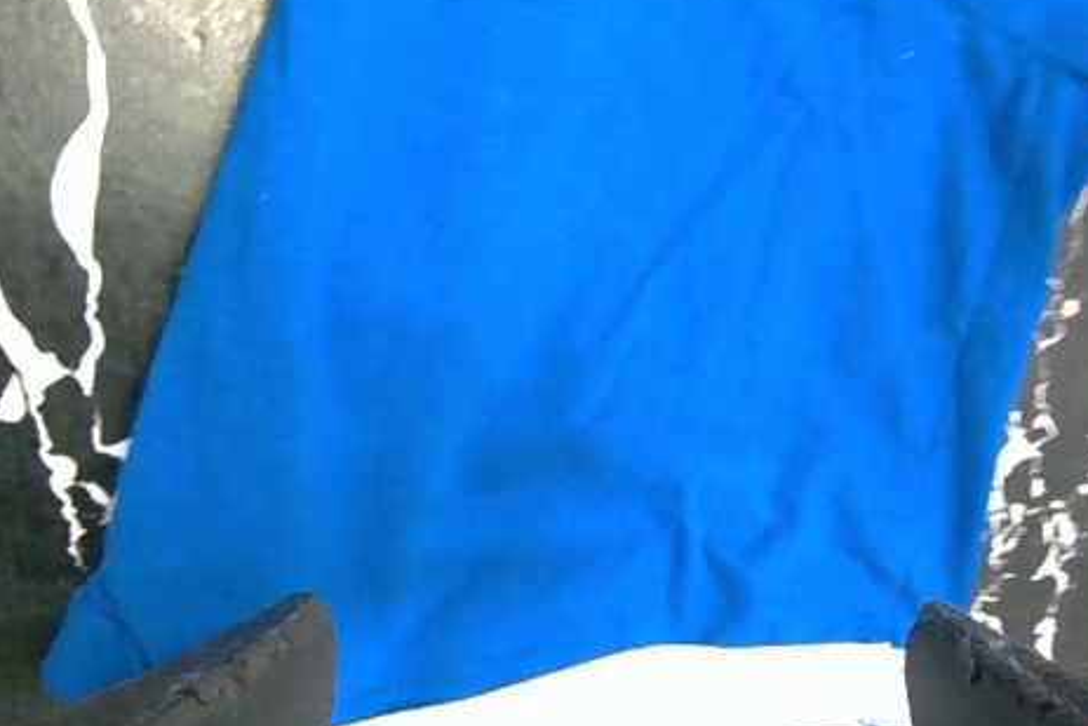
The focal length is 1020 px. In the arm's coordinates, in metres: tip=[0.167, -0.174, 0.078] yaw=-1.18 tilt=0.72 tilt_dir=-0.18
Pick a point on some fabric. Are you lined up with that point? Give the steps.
Fabric: at (654, 175)
Spot straight below the gripper: (498, 517)
Error right in the picture ≈ 0.034 m
Error up in the picture ≈ 0.064 m
Picture right, in the arm's axes = (cos(yaw), sin(yaw)) = (cos(-1.18), sin(-1.18)) = (0.381, -0.925)
Picture up, in the arm's axes = (-sin(yaw), cos(yaw)) = (0.925, 0.381)
Move = error right * picture right + error up * picture up = 0.034 * (0.381, -0.925) + 0.064 * (0.925, 0.381) = (0.072, -0.007) m
Target = tip + move = (0.167, -0.174) + (0.072, -0.007) = (0.239, -0.181) m
Length of the move = sqrt(0.072^2 + (-0.007)^2) = 0.072 m
Lined up (within 0.02 m)? 0.072 >= 0.02, so no
